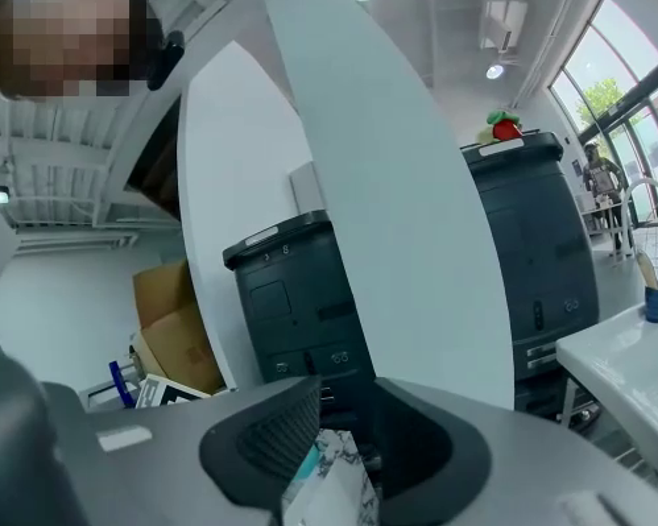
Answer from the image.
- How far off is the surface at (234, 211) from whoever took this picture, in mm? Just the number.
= 1140
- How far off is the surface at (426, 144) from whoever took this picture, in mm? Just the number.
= 240
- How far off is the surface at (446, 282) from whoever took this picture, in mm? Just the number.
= 238
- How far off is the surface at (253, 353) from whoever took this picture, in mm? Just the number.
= 929
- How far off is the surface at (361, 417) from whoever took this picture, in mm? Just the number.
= 577
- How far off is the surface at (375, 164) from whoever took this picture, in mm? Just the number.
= 272
